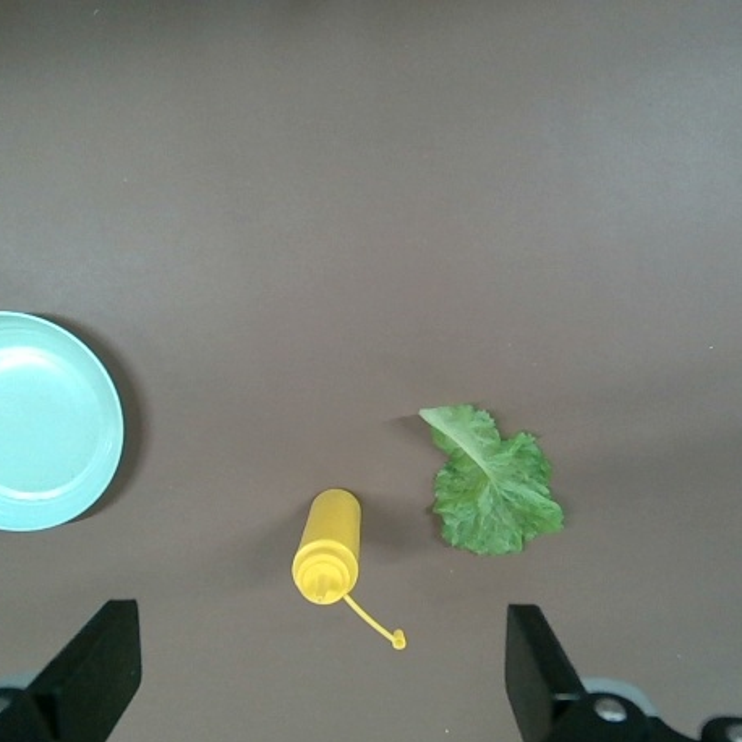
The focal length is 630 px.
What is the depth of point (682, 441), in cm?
58.0
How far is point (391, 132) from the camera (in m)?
0.540
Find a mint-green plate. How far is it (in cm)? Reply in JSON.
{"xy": [10, 423], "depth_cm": 57.2}
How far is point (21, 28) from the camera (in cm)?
52.7
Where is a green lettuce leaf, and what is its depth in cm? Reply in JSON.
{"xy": [493, 485], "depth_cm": 56.5}
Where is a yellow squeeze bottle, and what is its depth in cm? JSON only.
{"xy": [328, 546], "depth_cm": 45.3}
